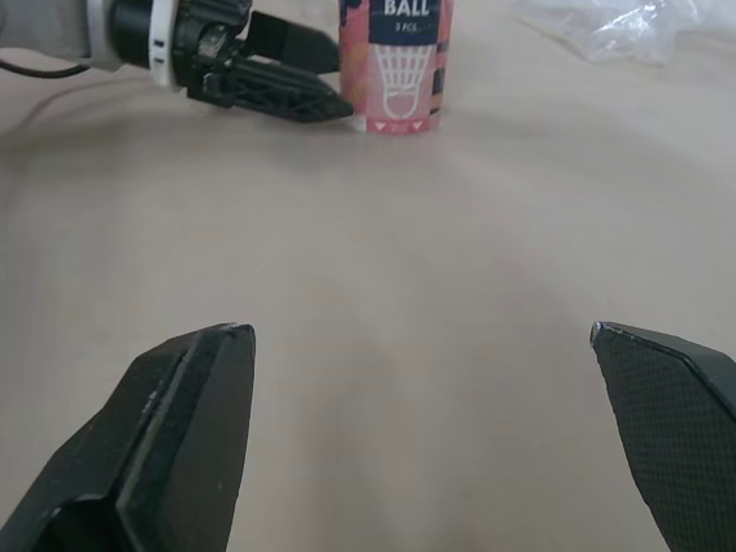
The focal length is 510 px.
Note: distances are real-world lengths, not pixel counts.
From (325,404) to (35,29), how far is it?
0.265 m

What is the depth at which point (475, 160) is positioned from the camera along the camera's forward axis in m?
0.298

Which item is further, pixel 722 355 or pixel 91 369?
pixel 91 369

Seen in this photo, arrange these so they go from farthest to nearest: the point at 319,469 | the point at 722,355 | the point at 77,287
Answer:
the point at 77,287 → the point at 319,469 → the point at 722,355

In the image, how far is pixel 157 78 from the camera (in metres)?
0.288

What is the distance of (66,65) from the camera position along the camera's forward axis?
379mm

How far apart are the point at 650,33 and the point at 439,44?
11.83 inches

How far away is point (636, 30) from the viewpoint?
46.1cm

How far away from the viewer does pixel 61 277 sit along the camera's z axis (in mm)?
198

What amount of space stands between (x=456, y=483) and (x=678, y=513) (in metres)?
0.069

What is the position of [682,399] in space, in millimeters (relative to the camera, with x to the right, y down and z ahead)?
(46, 18, 72)

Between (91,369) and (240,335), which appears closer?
(240,335)

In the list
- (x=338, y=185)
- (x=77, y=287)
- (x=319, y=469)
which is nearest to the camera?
(x=319, y=469)

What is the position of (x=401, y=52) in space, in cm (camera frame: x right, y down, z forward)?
(1.9, -12.2, 28.1)

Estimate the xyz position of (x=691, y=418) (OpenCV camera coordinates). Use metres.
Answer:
(0.046, 0.020, 0.070)

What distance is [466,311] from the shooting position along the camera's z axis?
193 mm

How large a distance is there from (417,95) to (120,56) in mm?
171

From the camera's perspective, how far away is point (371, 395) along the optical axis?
15.8 cm

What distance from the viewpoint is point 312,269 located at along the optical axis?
0.687 feet

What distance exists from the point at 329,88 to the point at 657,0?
37.8cm

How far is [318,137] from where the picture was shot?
0.314 m
